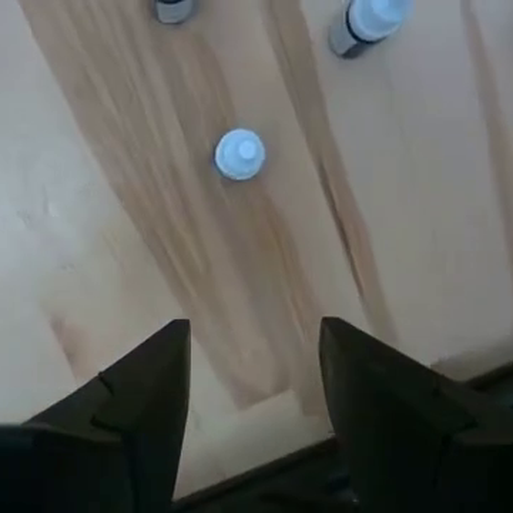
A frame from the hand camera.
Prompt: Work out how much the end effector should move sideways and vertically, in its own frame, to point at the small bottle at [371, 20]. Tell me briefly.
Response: Go 4.6 centimeters to the right and 8.1 centimeters up.

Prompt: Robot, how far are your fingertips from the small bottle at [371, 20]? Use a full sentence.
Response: The distance from the fingertips to the small bottle at [371, 20] is 13.0 centimeters.

